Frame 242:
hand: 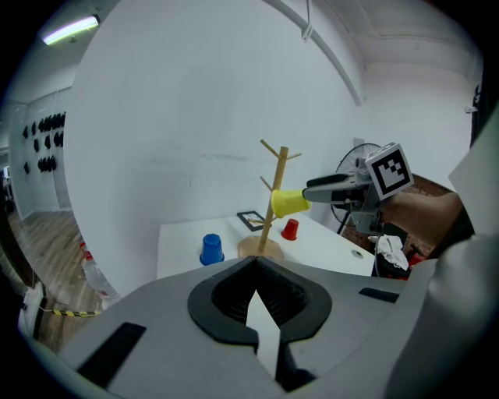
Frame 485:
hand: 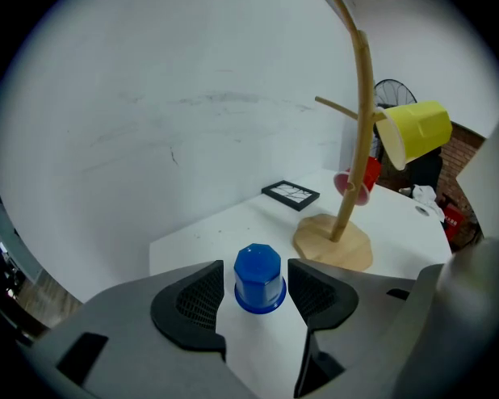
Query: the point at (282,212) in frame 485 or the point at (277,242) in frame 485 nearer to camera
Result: the point at (277,242) in frame 485
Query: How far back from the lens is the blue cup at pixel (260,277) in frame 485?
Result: about 10.0 centimeters
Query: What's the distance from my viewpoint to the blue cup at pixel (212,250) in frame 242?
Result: about 28.9 centimeters
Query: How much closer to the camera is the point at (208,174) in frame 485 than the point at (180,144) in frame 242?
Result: 7.8 centimeters
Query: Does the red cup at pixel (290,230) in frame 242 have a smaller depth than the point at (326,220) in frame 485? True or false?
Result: false
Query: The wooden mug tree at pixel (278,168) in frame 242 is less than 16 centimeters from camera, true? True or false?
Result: false
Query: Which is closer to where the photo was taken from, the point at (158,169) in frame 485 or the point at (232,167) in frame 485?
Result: the point at (158,169) in frame 485
